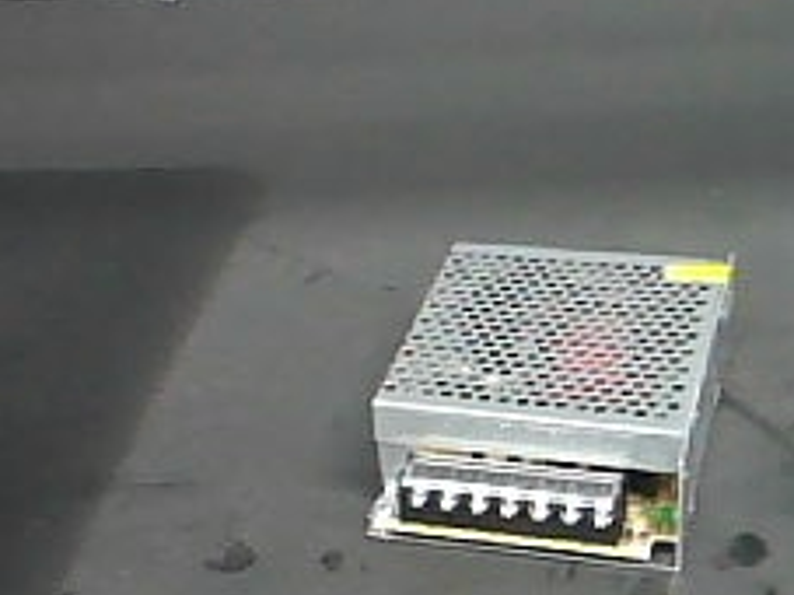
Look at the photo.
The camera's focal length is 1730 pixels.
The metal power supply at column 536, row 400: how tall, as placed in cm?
4.1
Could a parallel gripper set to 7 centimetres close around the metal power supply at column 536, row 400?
no
